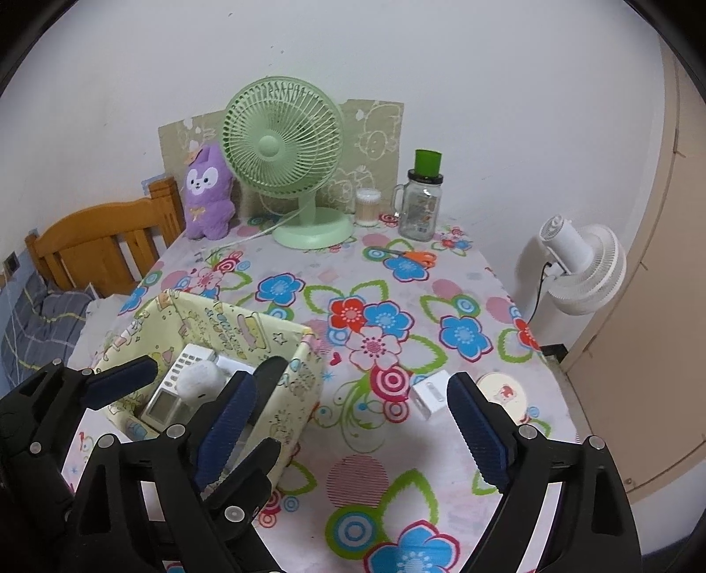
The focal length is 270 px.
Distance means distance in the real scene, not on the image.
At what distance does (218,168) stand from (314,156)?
0.274m

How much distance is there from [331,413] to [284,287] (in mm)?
222

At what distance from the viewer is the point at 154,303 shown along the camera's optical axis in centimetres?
24.7

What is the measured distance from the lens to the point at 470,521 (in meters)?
0.173

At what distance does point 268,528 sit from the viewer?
0.562ft

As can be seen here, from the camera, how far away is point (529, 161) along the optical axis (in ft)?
1.766

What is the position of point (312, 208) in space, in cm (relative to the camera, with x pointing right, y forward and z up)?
(-7.8, 52.6, 18.9)

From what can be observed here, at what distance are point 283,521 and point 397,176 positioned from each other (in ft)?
2.185

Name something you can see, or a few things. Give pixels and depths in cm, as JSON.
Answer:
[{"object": "round cream case", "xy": [503, 390], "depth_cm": 27.4}, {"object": "white adapter", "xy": [430, 392], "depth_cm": 26.2}, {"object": "yellow cartoon-print box", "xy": [305, 375], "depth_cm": 21.8}]

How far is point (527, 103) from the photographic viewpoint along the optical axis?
430 millimetres

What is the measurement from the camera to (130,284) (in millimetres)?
713

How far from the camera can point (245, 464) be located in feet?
0.287

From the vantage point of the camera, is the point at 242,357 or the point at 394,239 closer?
the point at 242,357

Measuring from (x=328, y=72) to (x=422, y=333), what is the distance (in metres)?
0.548

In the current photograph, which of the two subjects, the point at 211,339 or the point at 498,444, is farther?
the point at 211,339

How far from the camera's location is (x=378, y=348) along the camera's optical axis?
1.102ft

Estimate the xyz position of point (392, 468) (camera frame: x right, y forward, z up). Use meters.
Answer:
(0.040, 0.224, -0.160)

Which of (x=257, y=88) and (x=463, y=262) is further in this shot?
(x=463, y=262)
